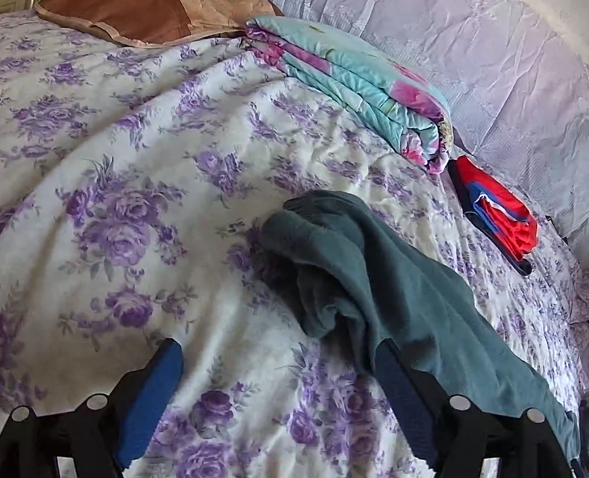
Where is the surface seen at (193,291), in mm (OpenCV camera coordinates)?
(-47, 24, 130)

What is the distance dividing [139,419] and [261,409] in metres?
0.060

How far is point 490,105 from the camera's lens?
25.92 inches

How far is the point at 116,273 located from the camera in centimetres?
11.1

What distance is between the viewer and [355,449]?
115mm

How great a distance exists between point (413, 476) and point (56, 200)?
0.241 meters

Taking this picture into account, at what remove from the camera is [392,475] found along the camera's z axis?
110 millimetres

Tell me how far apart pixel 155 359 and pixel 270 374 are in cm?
5.6

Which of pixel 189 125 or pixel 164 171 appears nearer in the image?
pixel 164 171

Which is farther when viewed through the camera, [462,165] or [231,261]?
[462,165]

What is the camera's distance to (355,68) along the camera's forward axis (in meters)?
0.434

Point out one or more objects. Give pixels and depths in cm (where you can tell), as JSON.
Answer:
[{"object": "brown pillow", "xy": [137, 8]}, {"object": "teal pants", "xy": [400, 288], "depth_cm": 16.1}, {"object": "pale lace-covered headboard", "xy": [496, 73]}, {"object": "folded turquoise quilt", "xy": [357, 82], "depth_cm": 44.7}, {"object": "flowered bedspread", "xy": [89, 192], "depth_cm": 12.4}]

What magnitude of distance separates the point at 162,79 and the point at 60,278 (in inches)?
10.07

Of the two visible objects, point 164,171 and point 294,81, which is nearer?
point 164,171

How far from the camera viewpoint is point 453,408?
6.5 cm

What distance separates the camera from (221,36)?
44.1cm

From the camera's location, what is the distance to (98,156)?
0.453ft

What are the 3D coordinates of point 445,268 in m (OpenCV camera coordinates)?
(0.135, 0.023, 0.237)
